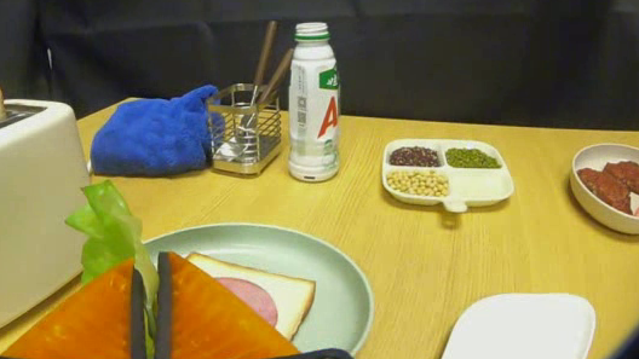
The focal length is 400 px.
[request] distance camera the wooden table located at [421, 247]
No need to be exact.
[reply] 14 in.
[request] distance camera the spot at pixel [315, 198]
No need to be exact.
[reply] 18 in.
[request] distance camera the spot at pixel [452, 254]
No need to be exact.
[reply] 14 in.
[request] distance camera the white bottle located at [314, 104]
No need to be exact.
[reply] 17 in.
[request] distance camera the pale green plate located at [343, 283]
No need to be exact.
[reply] 12 in.
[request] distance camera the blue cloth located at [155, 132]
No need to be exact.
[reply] 19 in.
